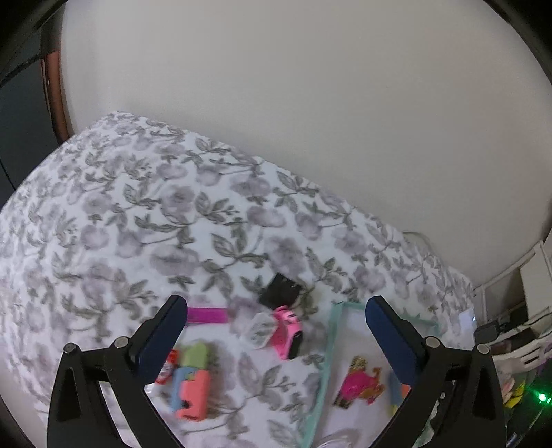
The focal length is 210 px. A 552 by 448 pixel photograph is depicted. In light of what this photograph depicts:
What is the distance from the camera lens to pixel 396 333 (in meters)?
0.075

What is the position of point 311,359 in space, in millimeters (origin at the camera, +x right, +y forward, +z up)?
(50, 253, -167)

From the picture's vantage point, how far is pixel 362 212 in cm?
43.3

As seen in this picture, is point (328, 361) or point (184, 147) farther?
point (184, 147)

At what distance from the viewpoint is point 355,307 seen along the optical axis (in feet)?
0.942

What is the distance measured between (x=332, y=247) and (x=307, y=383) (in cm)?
22.7

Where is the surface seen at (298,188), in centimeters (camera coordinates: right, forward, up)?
(4.7, 42.4, 9.9)

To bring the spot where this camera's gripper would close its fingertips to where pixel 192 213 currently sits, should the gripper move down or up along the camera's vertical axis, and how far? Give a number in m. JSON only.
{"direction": "up", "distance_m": 0.075}

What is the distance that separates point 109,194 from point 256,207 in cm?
29.2

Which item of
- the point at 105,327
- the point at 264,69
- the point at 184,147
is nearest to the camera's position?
the point at 105,327

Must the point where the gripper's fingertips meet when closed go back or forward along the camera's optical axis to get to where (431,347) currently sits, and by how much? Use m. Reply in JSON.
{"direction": "back", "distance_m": 0.072}

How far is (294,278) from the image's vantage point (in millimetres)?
314

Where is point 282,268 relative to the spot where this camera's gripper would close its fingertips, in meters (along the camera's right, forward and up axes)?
(0.011, 0.189, -0.013)

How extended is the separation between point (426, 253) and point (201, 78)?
68.7 centimetres

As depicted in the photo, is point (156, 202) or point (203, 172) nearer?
point (156, 202)

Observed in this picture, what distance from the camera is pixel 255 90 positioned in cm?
36.3

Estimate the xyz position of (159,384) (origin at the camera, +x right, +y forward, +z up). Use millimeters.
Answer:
(-144, 187, -184)

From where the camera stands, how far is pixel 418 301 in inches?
13.56

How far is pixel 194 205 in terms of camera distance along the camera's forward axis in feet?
1.126

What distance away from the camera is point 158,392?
18.0 centimetres

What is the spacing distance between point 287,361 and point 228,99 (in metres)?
0.512

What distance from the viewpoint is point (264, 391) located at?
21.7 centimetres

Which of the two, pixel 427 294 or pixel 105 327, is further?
pixel 427 294

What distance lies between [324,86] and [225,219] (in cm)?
30.5

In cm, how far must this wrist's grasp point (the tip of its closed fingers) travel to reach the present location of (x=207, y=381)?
16.5

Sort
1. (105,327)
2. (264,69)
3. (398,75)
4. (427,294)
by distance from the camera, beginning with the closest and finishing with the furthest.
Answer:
(105,327) → (398,75) → (264,69) → (427,294)

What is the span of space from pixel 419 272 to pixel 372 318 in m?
0.385
